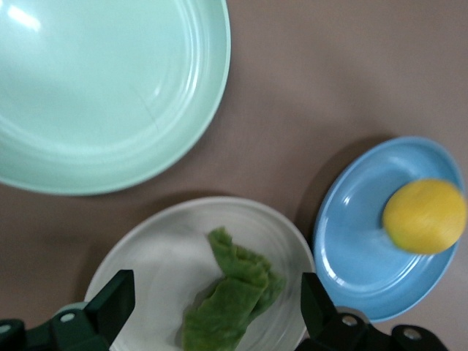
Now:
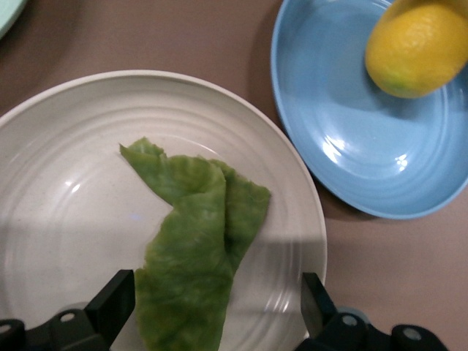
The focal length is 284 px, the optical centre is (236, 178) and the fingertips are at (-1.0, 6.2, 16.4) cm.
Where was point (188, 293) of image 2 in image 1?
[218, 333]
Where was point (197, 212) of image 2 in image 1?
[242, 294]
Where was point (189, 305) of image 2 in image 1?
[216, 340]
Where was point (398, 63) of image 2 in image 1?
[403, 235]
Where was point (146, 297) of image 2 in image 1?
[190, 325]
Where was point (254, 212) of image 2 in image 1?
[274, 294]
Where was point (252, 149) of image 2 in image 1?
[286, 250]
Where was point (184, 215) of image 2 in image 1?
[233, 289]
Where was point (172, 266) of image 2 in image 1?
[214, 316]
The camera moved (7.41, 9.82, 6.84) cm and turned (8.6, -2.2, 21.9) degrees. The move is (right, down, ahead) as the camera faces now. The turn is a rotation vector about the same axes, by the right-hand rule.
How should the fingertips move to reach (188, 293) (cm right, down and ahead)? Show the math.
In image 1: (218, 333)
Lens distortion: small
With the camera's turn undone = (218, 333) rotated by (-8.6, 2.2, -21.9) degrees = (301, 386)
Shift in x = 301 − 188 = 113 px
Pixels from centre = 301 − 236 = 65 px
Depth = (focal length × move right − pixels from centre × move ahead) ÷ shift = (284 × 7.41 − 65 × 6.84) ÷ 113 = (2104.44 − 444.6) ÷ 113 = 1659.84 ÷ 113 = 14.7 cm
Right of the camera = (x − centre x) × depth ÷ focal length = (188 − 236) × 14.7 ÷ 284 = -2.5 cm
Down from the camera = (y − centre y) × depth ÷ focal length = (293 − 178) × 14.7 ÷ 284 = 6.0 cm
Offset = (right, down, depth) − fingertips = (-2.5, 6.0, 14.7) − (-1.0, 6.2, 16.4) = (-1.5, -0.2, -1.7) cm
Would closing now pinch that exact spot? yes
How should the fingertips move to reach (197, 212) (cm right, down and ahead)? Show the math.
In image 1: (242, 294)
Lens distortion: small
With the camera's turn undone = (242, 294) rotated by (-8.6, 2.2, -21.9) degrees = (308, 333)
Shift in y = 333 − 212 = 121 px
Pixels from centre = 333 − 178 = 155 px
Depth = (focal length × move down − pixels from centre × move ahead) ÷ shift = (284 × 9.82 − 155 × 6.84) ÷ 121 = (2788.88 − 1060.2) ÷ 121 = 1728.68 ÷ 121 = 14.3 cm
Right of the camera = (x − centre x) × depth ÷ focal length = (197 − 236) × 14.3 ÷ 284 = -2.0 cm
Down from the camera = (y − centre y) × depth ÷ focal length = (212 − 178) × 14.3 ÷ 284 = 1.7 cm
Offset = (right, down, depth) − fingertips = (-2.0, 1.7, 14.3) − (-1.0, 6.2, 16.4) = (-1.0, -4.5, -2.1) cm
Would closing now pinch that exact spot? no
